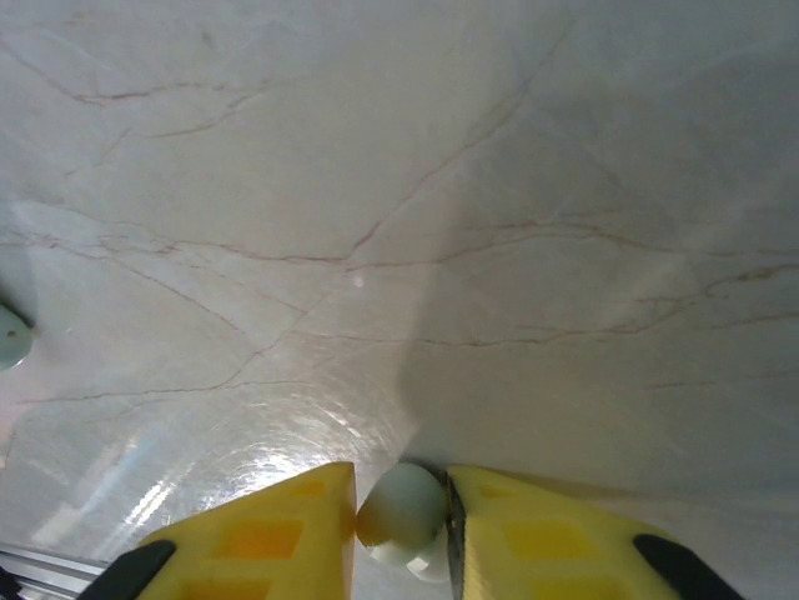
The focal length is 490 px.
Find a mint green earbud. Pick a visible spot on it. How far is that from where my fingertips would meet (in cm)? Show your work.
Where the fingertips would meet: pixel (401, 486), depth ≈ 9.3 cm
Mint green earbud: pixel (403, 504), depth ≈ 8.4 cm
Forward = object depth - fingertip depth = 8.4 - 9.3 = -0.9 cm
Right of the fingertips ≈ 0.0 cm
Down from the fingertips ≈ 0.0 cm
Distance = sqrt(forward^2 + right^2 + down^2) = sqrt((-0.9)^2 + 0.0^2 + 0.0^2) = 0.9 cm
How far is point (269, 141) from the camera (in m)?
0.07
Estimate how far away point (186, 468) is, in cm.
13.1
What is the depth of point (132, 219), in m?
0.08
